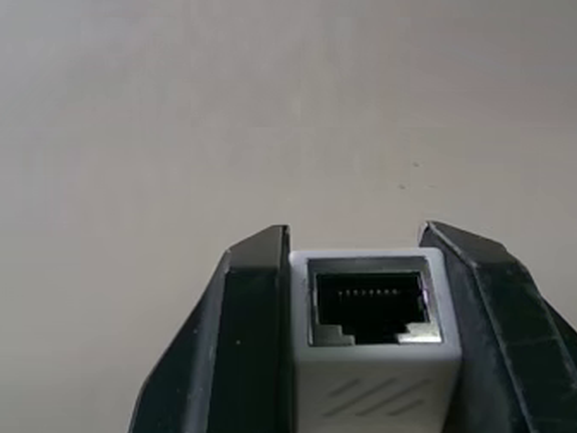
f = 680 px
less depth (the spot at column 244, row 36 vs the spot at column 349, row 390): spot at column 349, row 390
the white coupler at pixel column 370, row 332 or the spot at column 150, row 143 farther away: spot at column 150, row 143
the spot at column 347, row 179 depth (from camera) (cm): 14.7
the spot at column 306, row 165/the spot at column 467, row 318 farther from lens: spot at column 306, row 165
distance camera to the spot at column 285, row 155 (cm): 15.1
